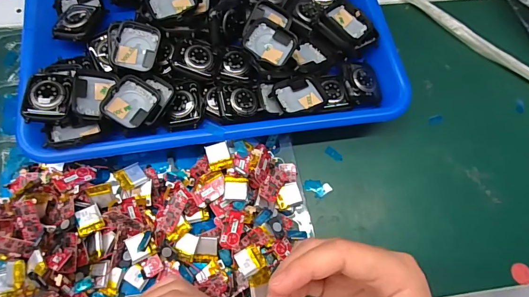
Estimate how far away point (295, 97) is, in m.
0.30
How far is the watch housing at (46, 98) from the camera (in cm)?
27.5
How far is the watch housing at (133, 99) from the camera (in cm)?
28.2
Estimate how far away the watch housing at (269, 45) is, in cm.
30.3
